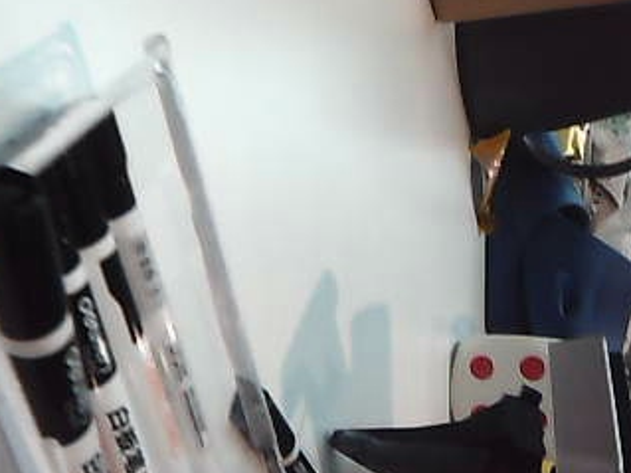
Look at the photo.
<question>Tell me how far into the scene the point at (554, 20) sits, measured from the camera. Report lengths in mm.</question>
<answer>690 mm.</answer>
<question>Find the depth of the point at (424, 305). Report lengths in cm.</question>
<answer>59.7 cm.</answer>
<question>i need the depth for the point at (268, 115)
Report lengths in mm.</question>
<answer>372 mm.</answer>
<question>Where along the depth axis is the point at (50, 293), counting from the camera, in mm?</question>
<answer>171 mm.</answer>
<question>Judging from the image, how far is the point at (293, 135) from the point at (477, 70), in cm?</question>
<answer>35.6 cm.</answer>
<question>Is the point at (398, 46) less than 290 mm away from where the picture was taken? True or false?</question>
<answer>False.</answer>
